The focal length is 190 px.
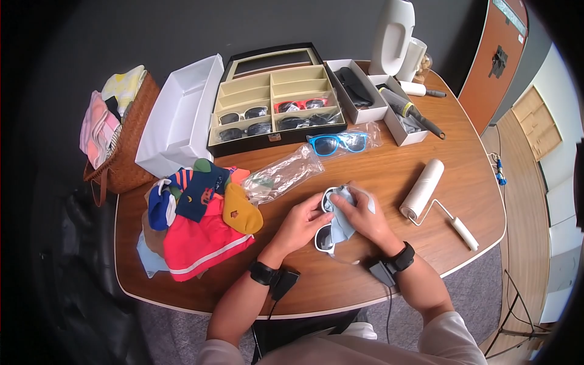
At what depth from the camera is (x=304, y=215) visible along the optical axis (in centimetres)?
32.7

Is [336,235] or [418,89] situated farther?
[418,89]

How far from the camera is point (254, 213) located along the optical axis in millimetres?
380

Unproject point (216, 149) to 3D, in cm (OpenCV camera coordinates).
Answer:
(-22.1, -9.2, 44.0)

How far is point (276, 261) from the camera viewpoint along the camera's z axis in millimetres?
309

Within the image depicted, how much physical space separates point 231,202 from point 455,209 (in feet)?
1.799

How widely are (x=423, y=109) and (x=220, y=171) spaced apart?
0.618 m

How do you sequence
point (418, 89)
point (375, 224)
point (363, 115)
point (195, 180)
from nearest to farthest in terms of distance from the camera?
point (375, 224) → point (195, 180) → point (363, 115) → point (418, 89)

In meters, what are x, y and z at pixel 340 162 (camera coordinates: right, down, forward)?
(0.086, -0.052, 0.425)

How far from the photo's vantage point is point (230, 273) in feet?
1.222

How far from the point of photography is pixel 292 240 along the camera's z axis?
308mm

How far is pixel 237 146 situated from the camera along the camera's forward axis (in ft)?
1.455

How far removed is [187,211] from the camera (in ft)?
1.015

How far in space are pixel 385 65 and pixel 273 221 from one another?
55.3cm

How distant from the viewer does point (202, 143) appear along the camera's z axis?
15.44 inches

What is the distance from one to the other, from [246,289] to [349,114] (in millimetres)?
477

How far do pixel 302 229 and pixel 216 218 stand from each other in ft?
0.605

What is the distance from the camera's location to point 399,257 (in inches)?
11.02

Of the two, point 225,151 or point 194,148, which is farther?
point 225,151

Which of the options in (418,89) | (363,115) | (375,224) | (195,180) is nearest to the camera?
(375,224)

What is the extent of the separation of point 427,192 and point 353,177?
0.570ft

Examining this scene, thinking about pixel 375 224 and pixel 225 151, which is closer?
pixel 375 224

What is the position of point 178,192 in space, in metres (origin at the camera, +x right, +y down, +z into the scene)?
(-0.254, 0.015, 0.323)
